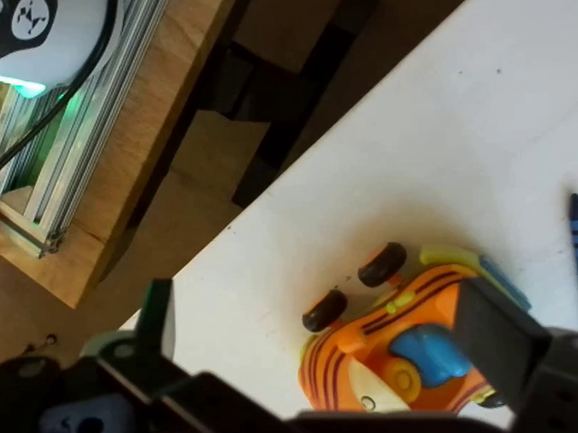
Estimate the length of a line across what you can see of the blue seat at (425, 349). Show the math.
Real size ≈ 3.0 cm
Edges: (412, 328), (445, 382)
Size in the image = sqrt((445 - 412)^2 + (382 - 328)^2) = 63 px
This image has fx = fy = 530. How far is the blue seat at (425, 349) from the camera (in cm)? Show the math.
Depth = focal length * real size / size in the image = 530 * 3.0 / 63 = 25.2 cm
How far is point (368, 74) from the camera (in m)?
1.08
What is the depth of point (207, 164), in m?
1.28
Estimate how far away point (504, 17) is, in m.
0.25
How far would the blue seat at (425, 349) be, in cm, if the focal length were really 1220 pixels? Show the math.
Depth = focal length * real size / size in the image = 1220 * 3.0 / 63 = 58.1 cm
